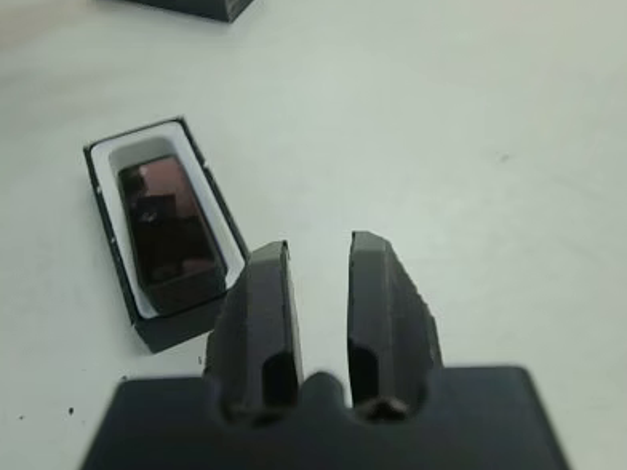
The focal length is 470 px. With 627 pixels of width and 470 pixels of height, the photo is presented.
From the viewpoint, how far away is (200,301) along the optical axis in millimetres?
175

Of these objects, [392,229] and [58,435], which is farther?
[392,229]

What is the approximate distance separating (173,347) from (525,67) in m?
0.254

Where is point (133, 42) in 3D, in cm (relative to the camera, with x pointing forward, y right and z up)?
(31.9, -11.5, 12.3)

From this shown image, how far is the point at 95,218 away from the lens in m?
0.230

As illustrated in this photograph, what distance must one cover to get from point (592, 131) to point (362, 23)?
161 millimetres

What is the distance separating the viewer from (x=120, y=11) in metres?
0.343

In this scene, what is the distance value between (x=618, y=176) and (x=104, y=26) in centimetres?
32.5

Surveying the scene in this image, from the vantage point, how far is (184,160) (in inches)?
8.65

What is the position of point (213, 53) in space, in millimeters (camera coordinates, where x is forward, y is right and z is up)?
(308, -62, 113)

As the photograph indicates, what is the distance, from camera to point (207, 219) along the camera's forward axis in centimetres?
19.8

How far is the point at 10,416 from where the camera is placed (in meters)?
0.173

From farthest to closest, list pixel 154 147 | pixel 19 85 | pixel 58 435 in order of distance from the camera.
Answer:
pixel 19 85
pixel 154 147
pixel 58 435

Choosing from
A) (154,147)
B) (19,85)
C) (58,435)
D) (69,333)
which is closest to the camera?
(58,435)

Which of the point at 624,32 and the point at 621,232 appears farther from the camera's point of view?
the point at 624,32

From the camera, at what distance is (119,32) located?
0.327 metres

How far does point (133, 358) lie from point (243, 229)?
0.073 m

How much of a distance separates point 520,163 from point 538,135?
0.082ft

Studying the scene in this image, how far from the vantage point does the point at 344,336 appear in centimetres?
18.5

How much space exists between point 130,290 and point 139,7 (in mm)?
249

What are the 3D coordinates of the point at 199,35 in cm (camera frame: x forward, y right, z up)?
(32.1, -7.4, 12.9)

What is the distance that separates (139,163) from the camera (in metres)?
0.221

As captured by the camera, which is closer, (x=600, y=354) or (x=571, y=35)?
(x=600, y=354)
